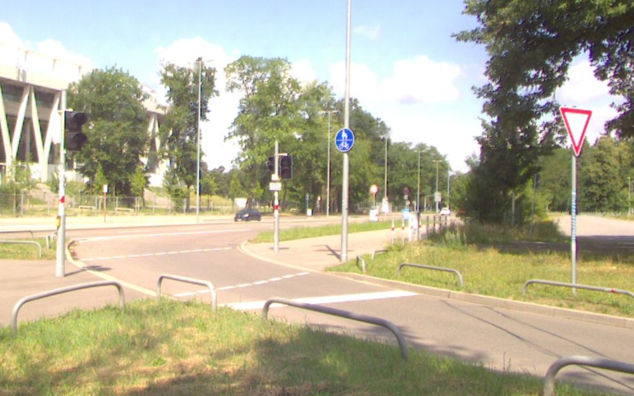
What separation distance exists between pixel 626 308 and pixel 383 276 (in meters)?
5.11

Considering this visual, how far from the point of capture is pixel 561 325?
974cm

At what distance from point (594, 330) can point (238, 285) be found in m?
5.81

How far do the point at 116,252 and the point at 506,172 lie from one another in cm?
2067

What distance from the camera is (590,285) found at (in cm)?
1354

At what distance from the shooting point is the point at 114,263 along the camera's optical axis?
633 inches

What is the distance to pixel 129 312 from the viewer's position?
7991 millimetres

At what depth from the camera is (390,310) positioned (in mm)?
10454

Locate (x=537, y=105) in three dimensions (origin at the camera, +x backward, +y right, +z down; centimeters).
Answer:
(-2004, 595, -246)

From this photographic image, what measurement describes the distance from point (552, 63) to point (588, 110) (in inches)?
304

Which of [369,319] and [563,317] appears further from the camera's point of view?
[563,317]

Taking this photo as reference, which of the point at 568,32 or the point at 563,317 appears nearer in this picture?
the point at 563,317

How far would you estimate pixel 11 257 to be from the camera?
53.7 ft

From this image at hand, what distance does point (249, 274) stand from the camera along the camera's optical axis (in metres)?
14.5

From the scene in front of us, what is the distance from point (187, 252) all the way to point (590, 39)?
1279 centimetres

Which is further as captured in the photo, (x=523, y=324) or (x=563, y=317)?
(x=563, y=317)

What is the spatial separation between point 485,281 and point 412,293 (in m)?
1.64

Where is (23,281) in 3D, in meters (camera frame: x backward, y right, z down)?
(-11.48, -5.26, 1.45)

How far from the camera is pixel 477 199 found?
3751cm

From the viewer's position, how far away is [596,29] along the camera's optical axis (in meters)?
19.4

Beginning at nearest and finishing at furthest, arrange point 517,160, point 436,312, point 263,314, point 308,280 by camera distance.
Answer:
point 263,314 → point 436,312 → point 308,280 → point 517,160

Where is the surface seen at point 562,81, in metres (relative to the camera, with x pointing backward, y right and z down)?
(-18.48, 6.08, -2.84)

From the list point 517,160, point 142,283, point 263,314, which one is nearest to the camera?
point 263,314
